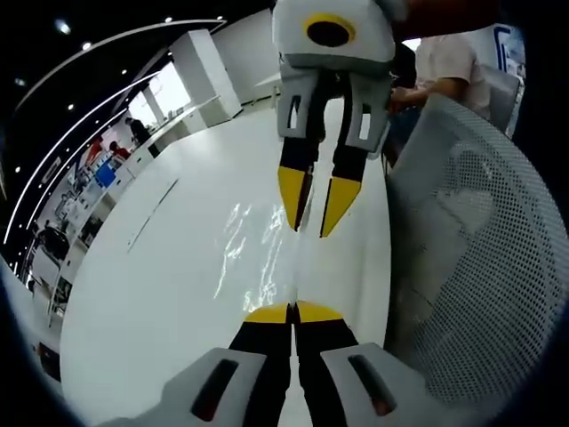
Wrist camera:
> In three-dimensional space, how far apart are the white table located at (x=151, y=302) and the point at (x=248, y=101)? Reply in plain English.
Estimated: 526.1 cm.
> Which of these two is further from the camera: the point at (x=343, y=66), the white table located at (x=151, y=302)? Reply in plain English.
That would be the white table located at (x=151, y=302).
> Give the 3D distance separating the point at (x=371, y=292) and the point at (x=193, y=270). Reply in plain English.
approx 25.9 cm
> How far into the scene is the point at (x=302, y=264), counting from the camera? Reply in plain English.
Roughly 22.5 cm.
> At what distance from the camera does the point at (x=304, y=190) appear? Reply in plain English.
13.7 cm, roughly.
